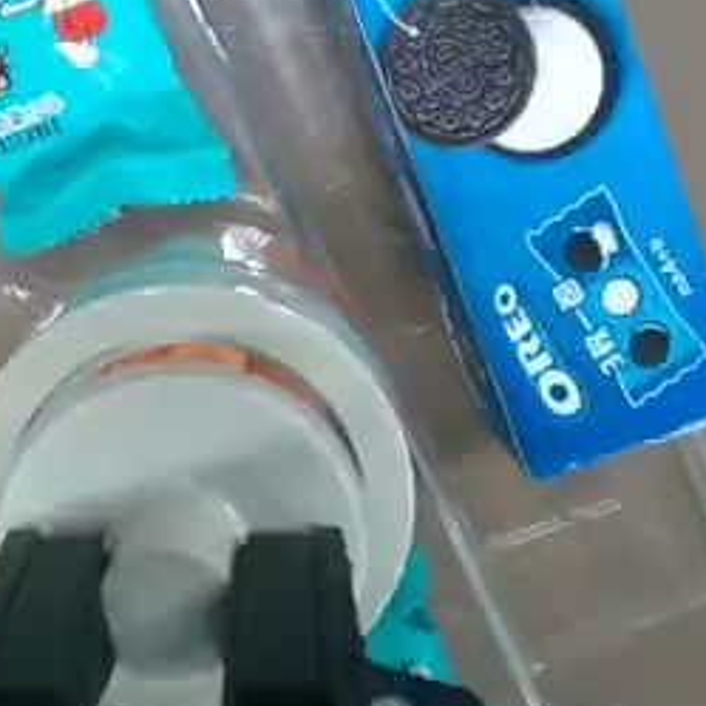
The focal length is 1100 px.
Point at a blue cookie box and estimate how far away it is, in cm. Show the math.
Pixel: (548, 338)
Endpoints: (398, 153), (642, 68)
Span in pixels = sqrt((642 - 398)^2 + (153 - 68)^2) = 258 px
True span ≈ 6.3 cm
Depth = focal length * true span / span in pixels = 1100 * 6.3 / 258 = 26.9 cm
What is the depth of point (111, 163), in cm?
23.6
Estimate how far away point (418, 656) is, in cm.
24.3
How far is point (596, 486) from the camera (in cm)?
37.2
